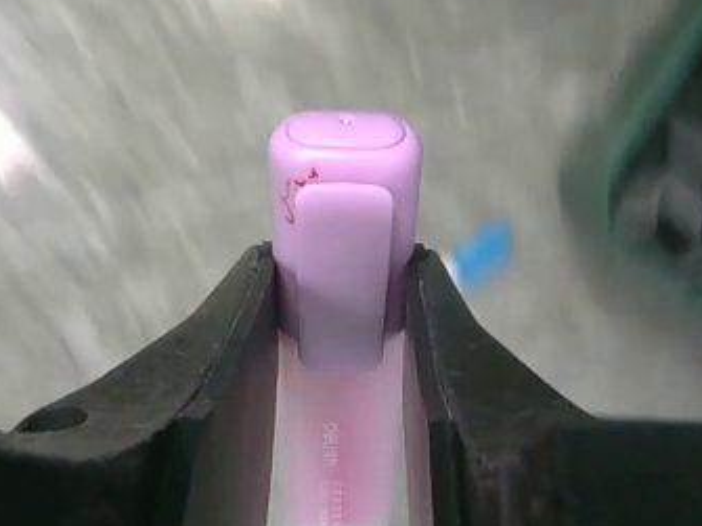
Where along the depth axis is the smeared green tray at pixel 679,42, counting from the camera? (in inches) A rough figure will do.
12 in

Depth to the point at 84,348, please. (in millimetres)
403 mm

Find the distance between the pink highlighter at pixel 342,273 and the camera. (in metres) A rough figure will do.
0.14 m

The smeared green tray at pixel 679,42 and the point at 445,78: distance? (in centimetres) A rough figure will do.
11 cm

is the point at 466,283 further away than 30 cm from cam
yes

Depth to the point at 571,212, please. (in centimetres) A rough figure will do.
41 cm

